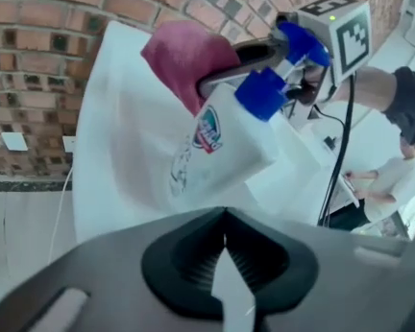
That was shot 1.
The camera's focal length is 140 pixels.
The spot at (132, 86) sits 20.9 centimeters from the camera.
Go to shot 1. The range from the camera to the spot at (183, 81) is 11.8 centimeters.
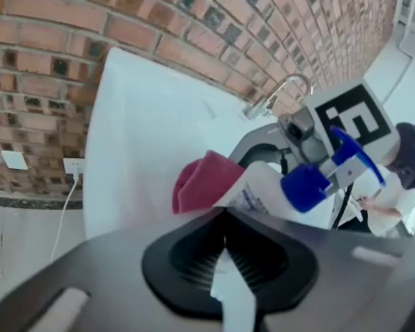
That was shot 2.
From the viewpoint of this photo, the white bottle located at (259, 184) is 9.9 centimeters away.
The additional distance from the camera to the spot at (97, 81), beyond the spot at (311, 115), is 16.5 centimeters.
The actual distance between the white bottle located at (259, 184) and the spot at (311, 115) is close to 8.3 centimeters.
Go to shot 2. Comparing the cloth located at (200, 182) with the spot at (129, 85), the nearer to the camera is the cloth located at (200, 182).
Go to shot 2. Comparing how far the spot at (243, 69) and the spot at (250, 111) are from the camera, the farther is the spot at (250, 111).
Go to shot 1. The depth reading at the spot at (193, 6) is 22.1 centimeters.
